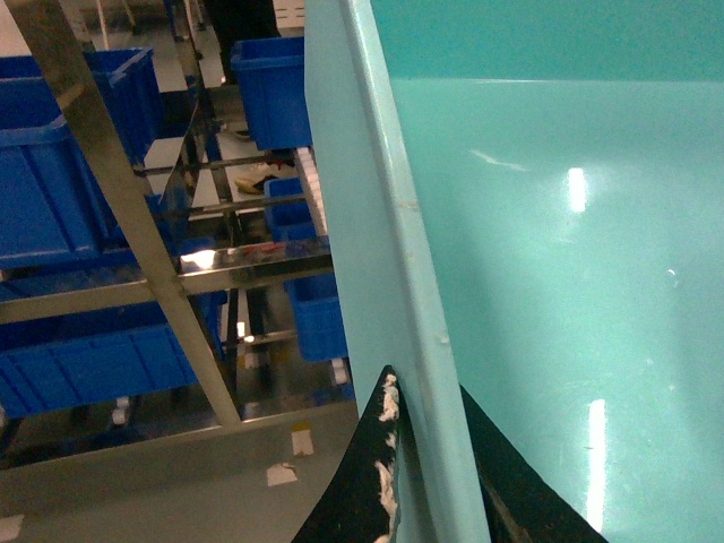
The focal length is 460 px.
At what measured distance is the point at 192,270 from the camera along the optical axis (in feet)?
1.942

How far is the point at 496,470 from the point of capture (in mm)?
66

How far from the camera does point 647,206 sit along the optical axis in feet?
0.650

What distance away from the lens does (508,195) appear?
0.185 m

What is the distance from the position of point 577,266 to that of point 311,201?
2.048 feet

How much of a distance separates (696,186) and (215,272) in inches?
20.38

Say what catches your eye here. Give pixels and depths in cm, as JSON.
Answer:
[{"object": "bins", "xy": [50, 171], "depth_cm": 50.3}, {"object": "steel shelf", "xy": [136, 226], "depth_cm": 51.6}]

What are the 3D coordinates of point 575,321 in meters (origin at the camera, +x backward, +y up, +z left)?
(-0.175, -0.016, -0.079)

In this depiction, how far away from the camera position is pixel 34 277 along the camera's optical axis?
0.584 metres

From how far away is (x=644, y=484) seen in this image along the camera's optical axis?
0.159m

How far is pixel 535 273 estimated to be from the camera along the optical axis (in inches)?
7.04

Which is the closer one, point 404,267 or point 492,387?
point 404,267

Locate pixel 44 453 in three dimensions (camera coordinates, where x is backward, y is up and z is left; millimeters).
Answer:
(-872, -329, 616)

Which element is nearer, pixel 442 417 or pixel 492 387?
pixel 442 417

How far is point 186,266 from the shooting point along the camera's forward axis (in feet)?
1.957

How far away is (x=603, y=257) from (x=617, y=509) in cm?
9.4

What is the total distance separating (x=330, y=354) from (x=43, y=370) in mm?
494

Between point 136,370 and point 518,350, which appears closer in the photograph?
point 518,350
